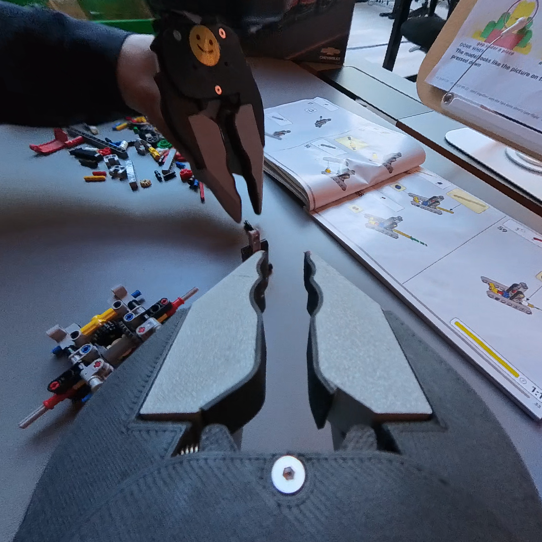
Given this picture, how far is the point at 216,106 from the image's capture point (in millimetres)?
269

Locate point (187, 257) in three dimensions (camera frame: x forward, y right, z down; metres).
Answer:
(0.281, -0.081, -0.012)

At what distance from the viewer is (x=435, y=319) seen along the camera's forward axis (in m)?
0.228

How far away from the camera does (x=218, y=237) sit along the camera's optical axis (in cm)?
29.8

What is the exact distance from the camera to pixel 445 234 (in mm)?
293

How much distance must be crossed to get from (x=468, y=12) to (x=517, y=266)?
32.3 centimetres

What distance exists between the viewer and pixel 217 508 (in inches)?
1.76

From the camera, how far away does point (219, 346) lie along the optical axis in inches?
3.18

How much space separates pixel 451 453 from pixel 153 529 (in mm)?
56

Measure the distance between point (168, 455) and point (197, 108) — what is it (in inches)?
10.01

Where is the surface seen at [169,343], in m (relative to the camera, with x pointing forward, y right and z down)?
(0.082, -0.029, 0.021)

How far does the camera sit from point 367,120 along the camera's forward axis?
1.415 feet

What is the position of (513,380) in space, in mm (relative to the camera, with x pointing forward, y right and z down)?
(195, 181, 82)

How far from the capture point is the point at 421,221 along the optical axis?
0.307 meters

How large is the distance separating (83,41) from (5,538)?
35.4cm

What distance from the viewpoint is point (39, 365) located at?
21.2cm

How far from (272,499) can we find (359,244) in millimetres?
264

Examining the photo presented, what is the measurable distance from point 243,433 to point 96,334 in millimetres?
125
